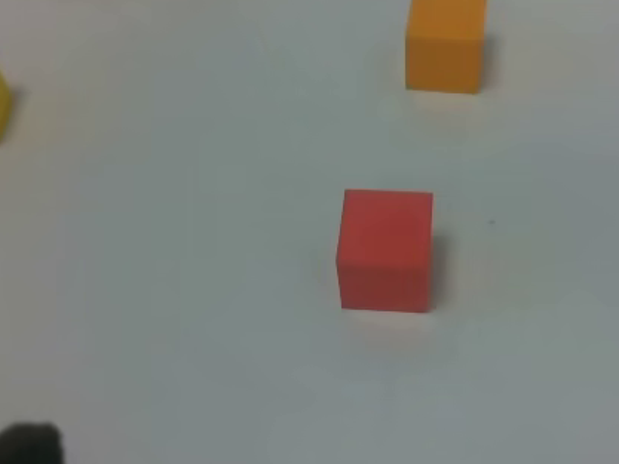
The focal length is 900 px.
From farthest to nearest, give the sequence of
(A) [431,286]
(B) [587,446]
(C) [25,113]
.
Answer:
(C) [25,113], (A) [431,286], (B) [587,446]

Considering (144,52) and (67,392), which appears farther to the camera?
(144,52)

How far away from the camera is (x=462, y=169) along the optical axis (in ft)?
1.522

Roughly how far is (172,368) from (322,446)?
0.077 m

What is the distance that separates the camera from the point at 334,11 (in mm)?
548

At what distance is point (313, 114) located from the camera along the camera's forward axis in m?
0.494

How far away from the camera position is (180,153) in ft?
1.577

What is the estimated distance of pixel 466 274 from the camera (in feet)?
1.386

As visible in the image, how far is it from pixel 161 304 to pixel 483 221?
0.525 ft

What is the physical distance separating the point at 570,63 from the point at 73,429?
32.9 centimetres

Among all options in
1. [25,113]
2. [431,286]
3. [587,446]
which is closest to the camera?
[587,446]

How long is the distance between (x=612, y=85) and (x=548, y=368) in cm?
18.7

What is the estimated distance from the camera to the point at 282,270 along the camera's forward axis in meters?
0.430

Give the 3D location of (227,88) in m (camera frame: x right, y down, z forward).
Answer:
(-0.046, -0.081, 0.510)

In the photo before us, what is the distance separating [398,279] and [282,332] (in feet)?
0.194

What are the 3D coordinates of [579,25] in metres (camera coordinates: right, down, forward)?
(0.159, -0.121, 0.528)

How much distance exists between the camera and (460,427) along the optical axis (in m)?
0.375

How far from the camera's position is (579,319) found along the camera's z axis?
40.4 centimetres

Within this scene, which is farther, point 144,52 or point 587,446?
point 144,52

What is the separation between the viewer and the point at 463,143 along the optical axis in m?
0.475

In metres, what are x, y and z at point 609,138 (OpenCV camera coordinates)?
(0.158, -0.049, 0.472)

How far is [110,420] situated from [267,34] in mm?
255

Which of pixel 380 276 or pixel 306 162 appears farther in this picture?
pixel 306 162
